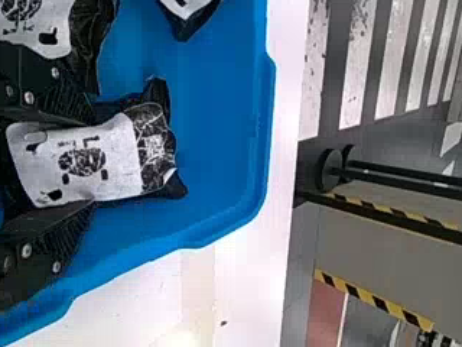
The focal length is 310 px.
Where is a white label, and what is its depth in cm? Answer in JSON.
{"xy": [78, 166], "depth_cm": 17.6}
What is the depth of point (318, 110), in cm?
202.9
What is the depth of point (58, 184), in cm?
17.6
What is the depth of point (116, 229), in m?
0.191
